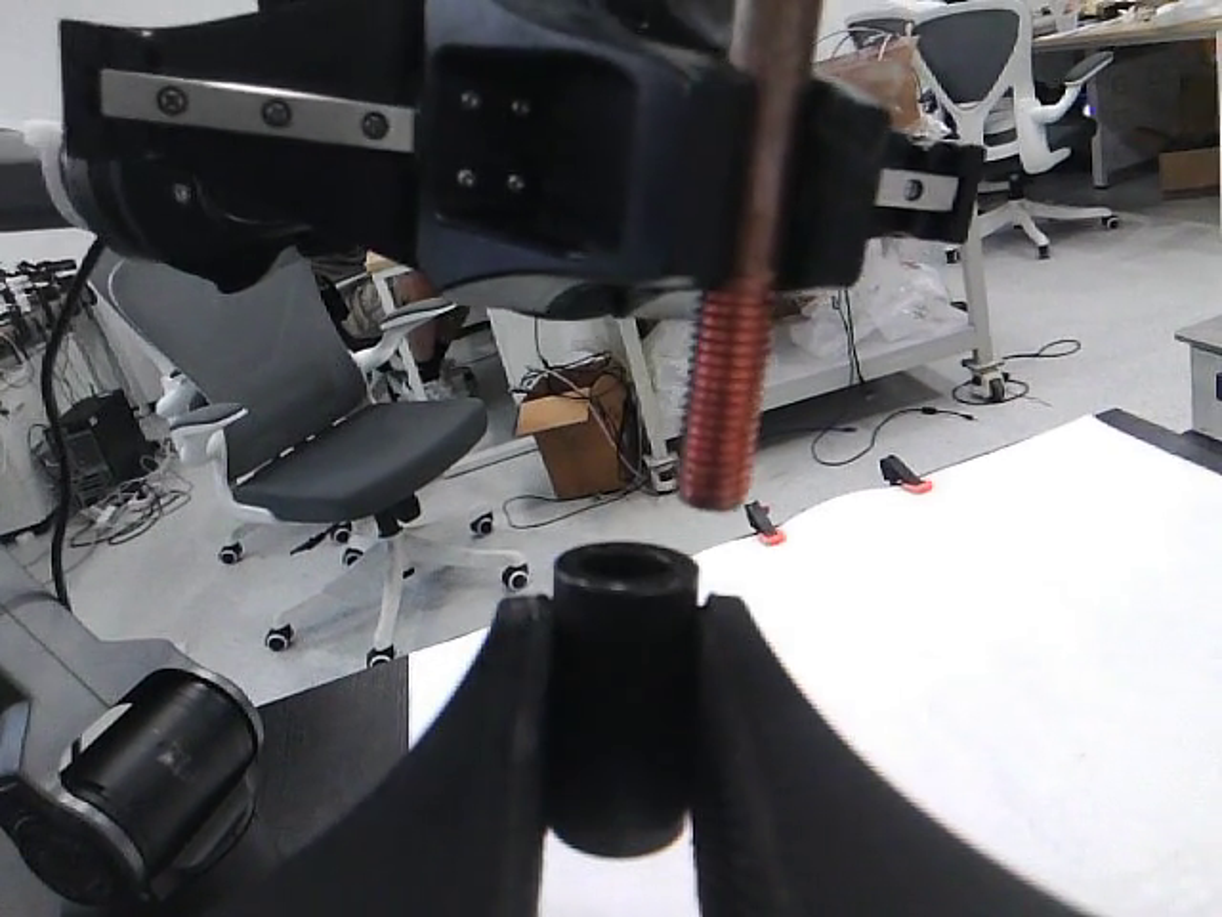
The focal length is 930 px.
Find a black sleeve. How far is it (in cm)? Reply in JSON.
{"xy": [621, 717], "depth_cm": 10.7}
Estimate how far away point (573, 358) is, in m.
2.73
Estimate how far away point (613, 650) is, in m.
0.11
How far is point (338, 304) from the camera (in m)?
2.87
